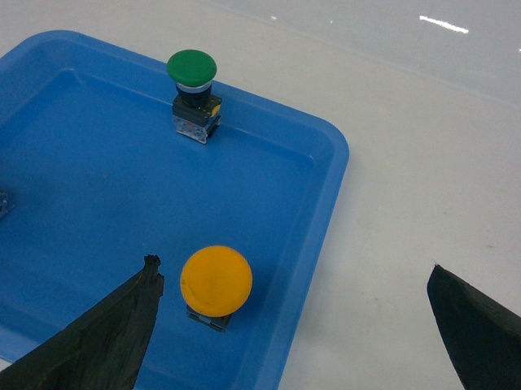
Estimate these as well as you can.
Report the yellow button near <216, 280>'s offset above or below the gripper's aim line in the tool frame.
Down by 5.2 centimetres

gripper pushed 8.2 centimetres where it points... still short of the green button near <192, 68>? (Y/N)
Y

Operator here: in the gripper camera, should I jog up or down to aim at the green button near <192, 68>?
Up

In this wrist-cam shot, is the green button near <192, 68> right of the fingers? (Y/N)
N

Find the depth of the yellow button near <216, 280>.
17.3 centimetres

